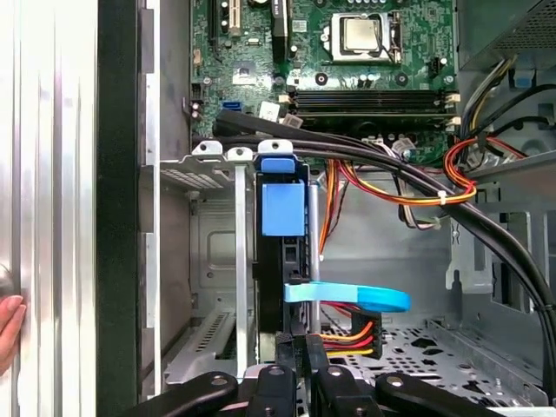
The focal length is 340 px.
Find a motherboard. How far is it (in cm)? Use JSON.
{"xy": [358, 69], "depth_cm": 31.5}
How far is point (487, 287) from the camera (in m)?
0.267
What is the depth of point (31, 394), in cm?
32.5
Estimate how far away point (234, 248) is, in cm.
32.2
